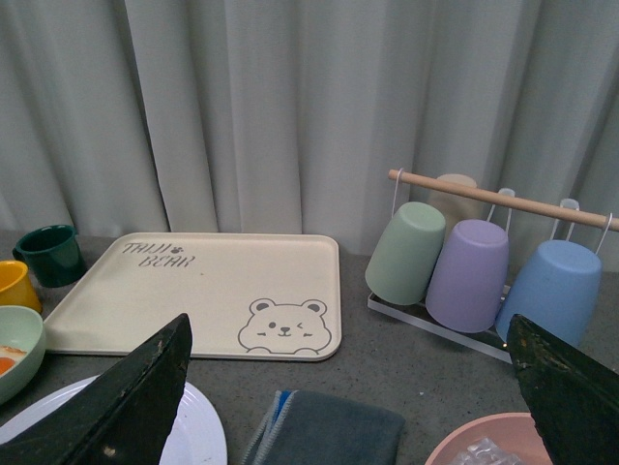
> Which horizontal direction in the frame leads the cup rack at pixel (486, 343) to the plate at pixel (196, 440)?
Left.
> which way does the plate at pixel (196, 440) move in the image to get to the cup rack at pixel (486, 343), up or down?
Up.
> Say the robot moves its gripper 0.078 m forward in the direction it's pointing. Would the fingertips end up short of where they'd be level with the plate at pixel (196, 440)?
Yes.
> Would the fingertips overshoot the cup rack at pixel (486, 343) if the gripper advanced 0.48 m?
Yes.
